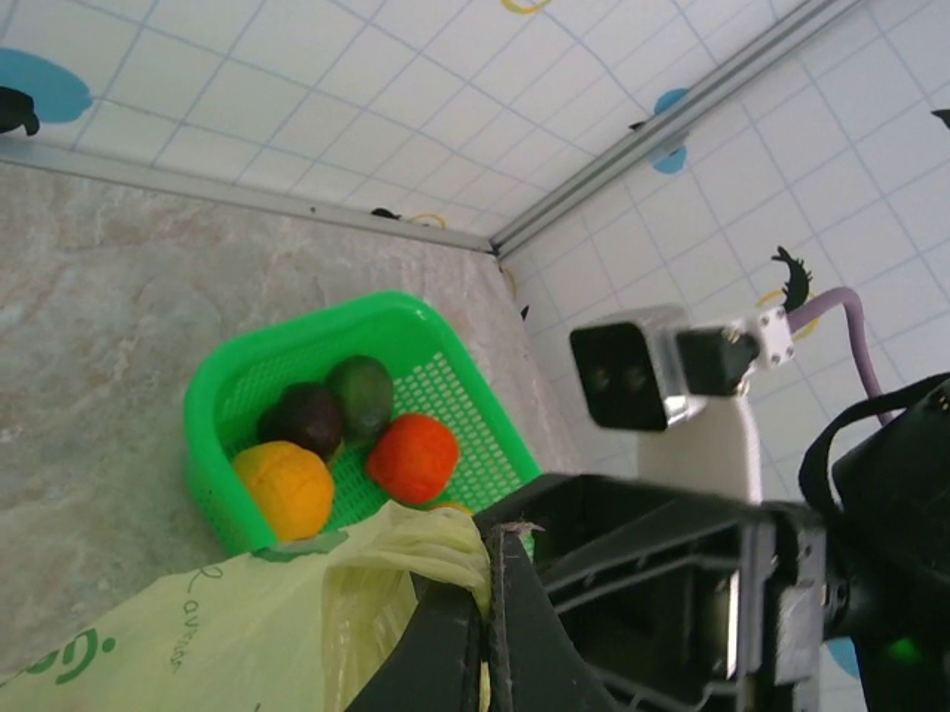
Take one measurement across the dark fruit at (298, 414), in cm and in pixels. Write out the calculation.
Actual size: about 5.4 cm
Endpoints: (272, 407), (343, 428)
Apparent size = sqrt((343 - 272)^2 + (428 - 407)^2) = 74 px
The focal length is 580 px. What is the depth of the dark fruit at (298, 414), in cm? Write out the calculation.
Distance = focal length * actual size / apparent size = 580 * 5.4 / 74 = 42.3 cm
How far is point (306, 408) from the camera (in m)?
0.416
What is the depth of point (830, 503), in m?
0.222
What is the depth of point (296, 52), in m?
0.462
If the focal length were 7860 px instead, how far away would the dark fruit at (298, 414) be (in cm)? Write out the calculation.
Distance = focal length * actual size / apparent size = 7860 * 5.4 / 74 = 573.6 cm
